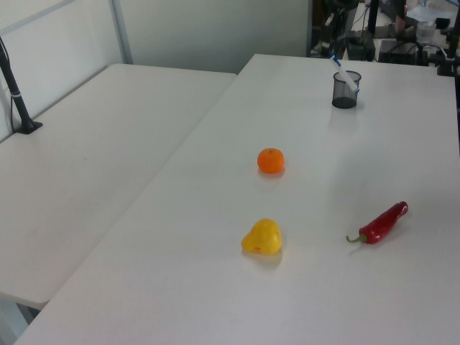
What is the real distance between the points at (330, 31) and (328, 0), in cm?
7.2
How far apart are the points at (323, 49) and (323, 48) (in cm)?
0.4
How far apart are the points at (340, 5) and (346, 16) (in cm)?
5.9
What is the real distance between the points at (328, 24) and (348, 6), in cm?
5.9
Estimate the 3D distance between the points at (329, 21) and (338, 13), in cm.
2.6
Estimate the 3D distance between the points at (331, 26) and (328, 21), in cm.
1.6
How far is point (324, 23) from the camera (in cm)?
102.9
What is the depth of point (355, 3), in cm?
102.1
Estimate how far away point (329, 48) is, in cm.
110.3
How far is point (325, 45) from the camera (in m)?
1.099
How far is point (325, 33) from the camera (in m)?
1.047
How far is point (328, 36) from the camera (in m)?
1.050
